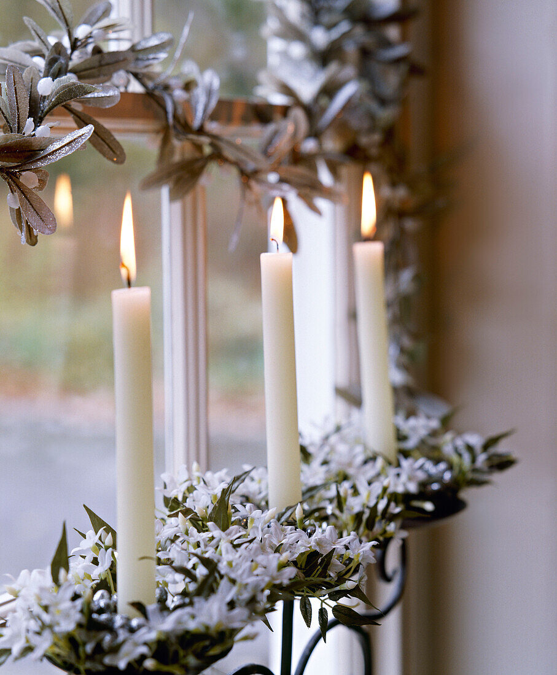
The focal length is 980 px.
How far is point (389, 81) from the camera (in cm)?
94.2
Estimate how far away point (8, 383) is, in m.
0.713
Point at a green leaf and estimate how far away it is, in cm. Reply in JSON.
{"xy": [58, 149], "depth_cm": 54.8}
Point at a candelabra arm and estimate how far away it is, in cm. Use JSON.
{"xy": [390, 579], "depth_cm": 73.5}
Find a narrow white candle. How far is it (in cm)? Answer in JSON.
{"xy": [132, 431], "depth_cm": 52.1}
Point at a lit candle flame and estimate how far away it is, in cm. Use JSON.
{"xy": [128, 244], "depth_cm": 53.9}
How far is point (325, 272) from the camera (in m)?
0.934
